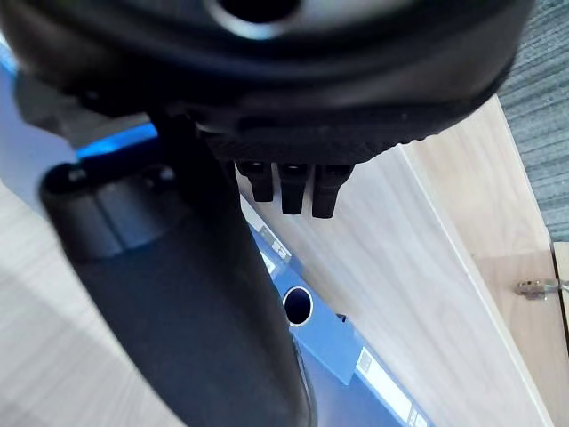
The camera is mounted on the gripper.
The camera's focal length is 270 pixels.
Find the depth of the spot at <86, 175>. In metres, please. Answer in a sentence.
Looking through the camera, the spot at <86, 175> is about 0.045 m away.
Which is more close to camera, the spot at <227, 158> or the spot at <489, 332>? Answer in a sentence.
Of the spot at <227, 158> and the spot at <489, 332>, the shallower in depth is the spot at <227, 158>.
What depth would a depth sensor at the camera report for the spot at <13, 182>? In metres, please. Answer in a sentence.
The spot at <13, 182> has a depth from the camera of 0.199 m.
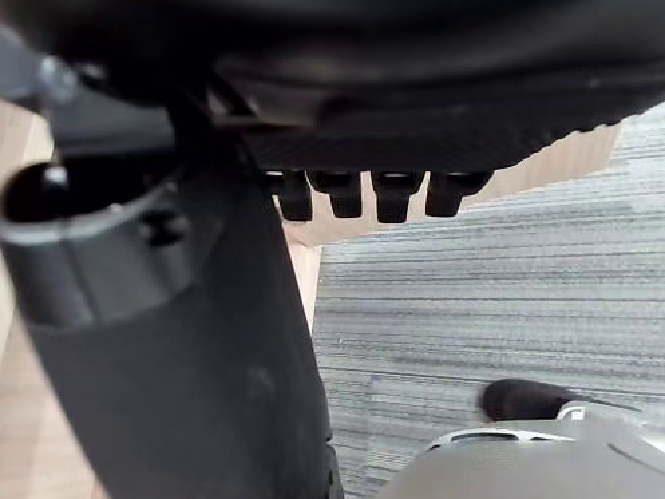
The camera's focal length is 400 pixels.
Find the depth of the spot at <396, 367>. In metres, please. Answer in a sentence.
Looking through the camera, the spot at <396, 367> is about 0.610 m away.
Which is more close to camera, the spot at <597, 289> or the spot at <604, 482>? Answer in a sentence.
Of the spot at <597, 289> and the spot at <604, 482>, the shallower in depth is the spot at <604, 482>.
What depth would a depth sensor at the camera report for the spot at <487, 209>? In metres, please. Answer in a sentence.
The spot at <487, 209> has a depth from the camera of 0.623 m.
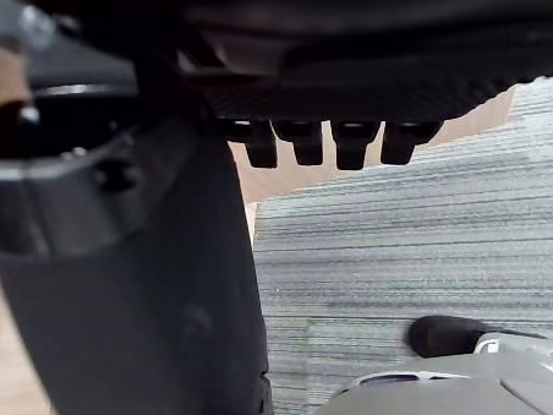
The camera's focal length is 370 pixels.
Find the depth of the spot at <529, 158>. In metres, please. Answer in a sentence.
Looking through the camera, the spot at <529, 158> is about 0.542 m away.
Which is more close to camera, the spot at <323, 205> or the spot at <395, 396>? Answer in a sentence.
Of the spot at <323, 205> and the spot at <395, 396>, the shallower in depth is the spot at <395, 396>.
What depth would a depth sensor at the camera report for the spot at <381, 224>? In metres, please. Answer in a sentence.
The spot at <381, 224> has a depth from the camera of 0.612 m.
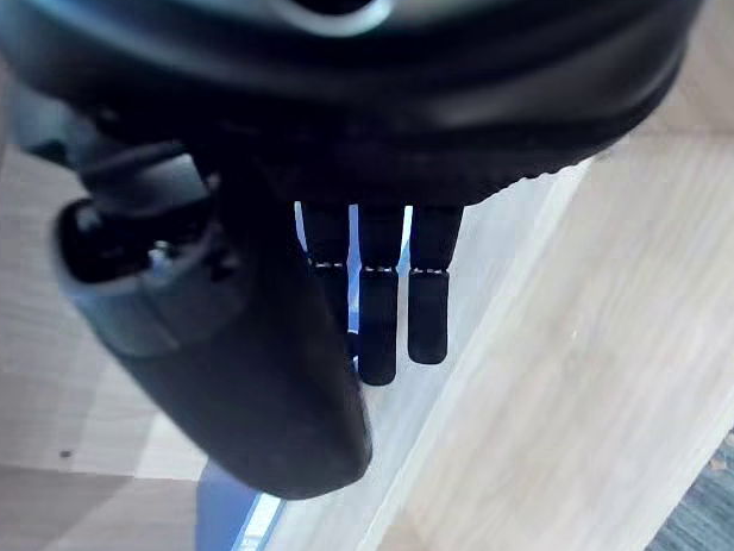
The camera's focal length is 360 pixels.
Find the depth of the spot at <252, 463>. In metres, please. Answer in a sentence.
Looking through the camera, the spot at <252, 463> is about 0.078 m away.
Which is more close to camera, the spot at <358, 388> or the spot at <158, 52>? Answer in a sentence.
Of the spot at <358, 388> and the spot at <158, 52>, the shallower in depth is the spot at <158, 52>.
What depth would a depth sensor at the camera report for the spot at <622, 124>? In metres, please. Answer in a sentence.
The spot at <622, 124> has a depth from the camera of 0.061 m.
